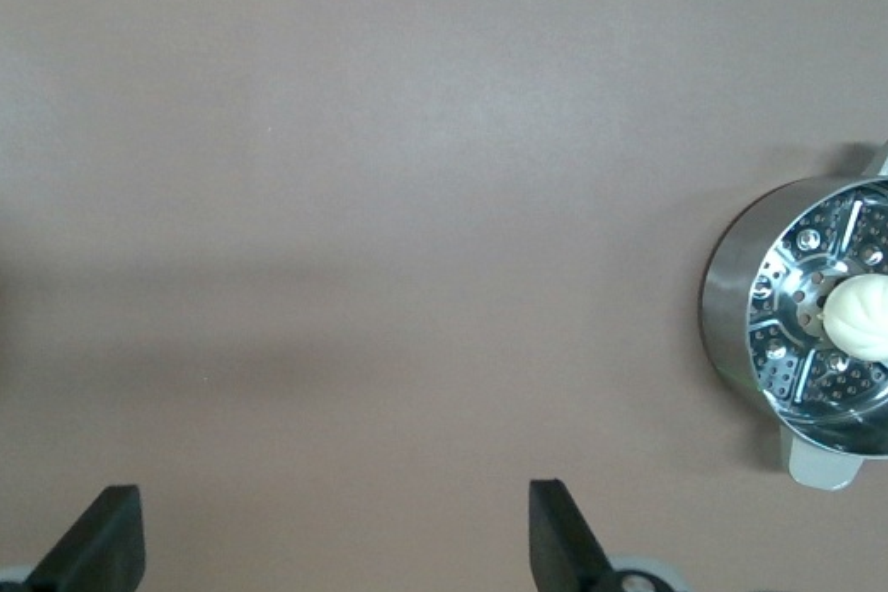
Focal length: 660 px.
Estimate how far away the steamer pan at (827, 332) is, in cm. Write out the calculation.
Actual size ~ 27.2 cm
Edges: (811, 179), (811, 485)
Apparent size = 485 - 179 = 306 px
Distance = focal length * actual size / apparent size = 660 * 27.2 / 306 = 58.7 cm
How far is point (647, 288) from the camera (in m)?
0.607
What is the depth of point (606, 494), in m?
0.631
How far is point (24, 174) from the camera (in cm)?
59.6
